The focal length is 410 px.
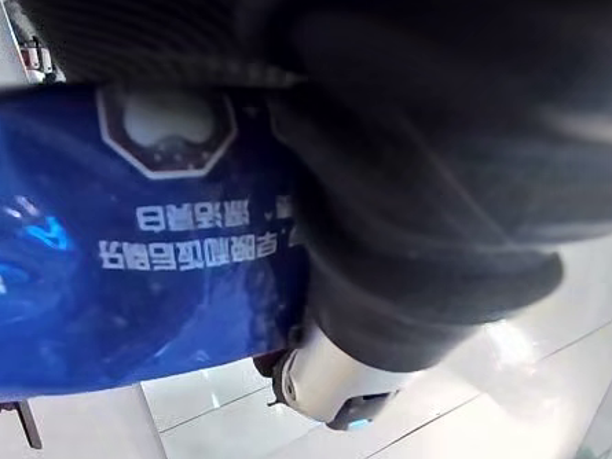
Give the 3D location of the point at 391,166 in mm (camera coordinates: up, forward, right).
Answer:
(8, 58, 12)

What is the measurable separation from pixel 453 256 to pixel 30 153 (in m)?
0.068

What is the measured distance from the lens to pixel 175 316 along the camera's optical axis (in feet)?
0.267

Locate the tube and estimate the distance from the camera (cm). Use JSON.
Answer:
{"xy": [30, 290], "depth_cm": 6.7}

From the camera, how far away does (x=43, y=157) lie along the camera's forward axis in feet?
0.214

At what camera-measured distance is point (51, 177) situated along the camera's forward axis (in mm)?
66

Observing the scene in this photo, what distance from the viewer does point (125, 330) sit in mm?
77

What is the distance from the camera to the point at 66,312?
0.234 ft

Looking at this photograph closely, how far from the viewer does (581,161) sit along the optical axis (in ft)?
0.175

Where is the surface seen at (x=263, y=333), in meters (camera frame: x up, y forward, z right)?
(-0.025, 0.096, -0.010)

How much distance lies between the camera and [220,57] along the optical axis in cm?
6.5

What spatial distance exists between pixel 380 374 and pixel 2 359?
75 mm

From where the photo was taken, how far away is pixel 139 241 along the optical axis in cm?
7.4

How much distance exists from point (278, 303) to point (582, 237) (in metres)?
0.059

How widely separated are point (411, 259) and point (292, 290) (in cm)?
3.6
